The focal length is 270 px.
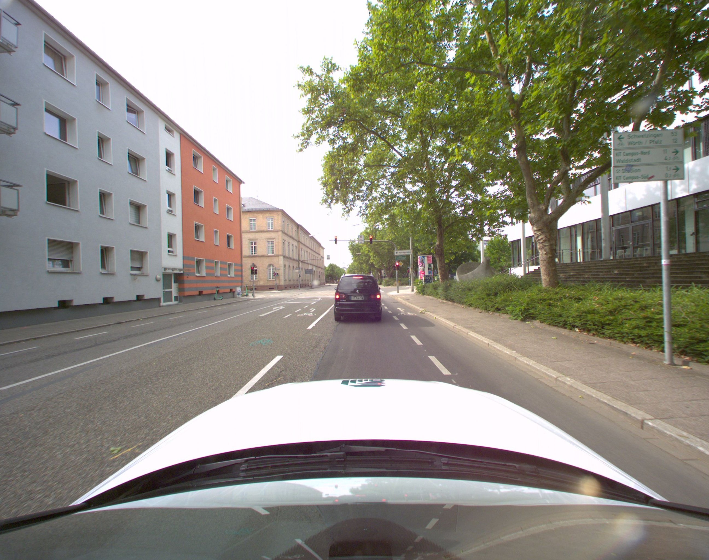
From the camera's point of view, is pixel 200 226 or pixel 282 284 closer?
pixel 200 226

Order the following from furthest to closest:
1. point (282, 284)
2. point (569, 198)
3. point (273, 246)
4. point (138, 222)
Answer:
1. point (273, 246)
2. point (282, 284)
3. point (138, 222)
4. point (569, 198)

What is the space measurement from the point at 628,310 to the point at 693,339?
3.94 ft

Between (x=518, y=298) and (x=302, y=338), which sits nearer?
(x=302, y=338)

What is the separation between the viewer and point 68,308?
37.7 feet

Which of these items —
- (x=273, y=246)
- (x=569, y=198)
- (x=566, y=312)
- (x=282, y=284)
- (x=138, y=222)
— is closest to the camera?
(x=566, y=312)

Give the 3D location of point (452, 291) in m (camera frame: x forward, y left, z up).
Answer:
(13.54, -4.74, -0.68)

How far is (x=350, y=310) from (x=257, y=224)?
41035mm

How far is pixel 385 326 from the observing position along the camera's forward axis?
8.59 meters

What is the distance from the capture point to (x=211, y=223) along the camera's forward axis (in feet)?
74.5

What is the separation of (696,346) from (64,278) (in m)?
18.8

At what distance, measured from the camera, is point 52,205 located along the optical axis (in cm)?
1085

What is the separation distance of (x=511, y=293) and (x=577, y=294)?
244cm

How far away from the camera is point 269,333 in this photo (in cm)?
757

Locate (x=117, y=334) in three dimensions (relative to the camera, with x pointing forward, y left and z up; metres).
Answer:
(8.57, 7.82, -1.79)

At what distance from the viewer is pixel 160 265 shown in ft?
54.7

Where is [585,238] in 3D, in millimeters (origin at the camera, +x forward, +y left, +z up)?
(22021, -18787, 3237)

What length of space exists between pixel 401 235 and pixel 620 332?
41.9 meters

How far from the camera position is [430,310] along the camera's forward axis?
39.0 feet

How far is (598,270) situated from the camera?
45.8 feet

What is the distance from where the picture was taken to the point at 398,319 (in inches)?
387

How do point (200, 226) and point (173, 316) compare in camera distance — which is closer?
point (173, 316)

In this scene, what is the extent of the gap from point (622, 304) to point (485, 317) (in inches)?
149
